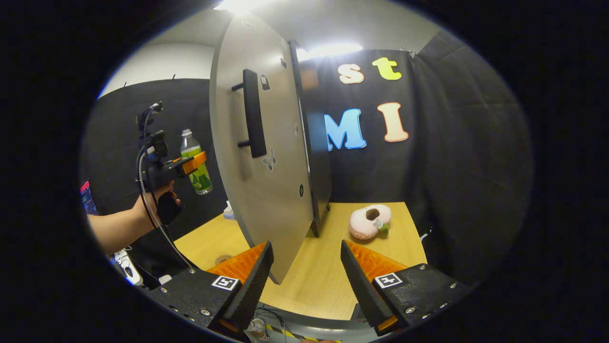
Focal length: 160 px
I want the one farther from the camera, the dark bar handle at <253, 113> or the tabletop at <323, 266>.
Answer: the tabletop
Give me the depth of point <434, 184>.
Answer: about 67.1cm
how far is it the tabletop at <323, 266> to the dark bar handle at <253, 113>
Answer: about 51.8cm
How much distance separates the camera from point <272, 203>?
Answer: about 26.9cm
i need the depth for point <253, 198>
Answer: about 21.6cm
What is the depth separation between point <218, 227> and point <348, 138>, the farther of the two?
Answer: about 20.4cm
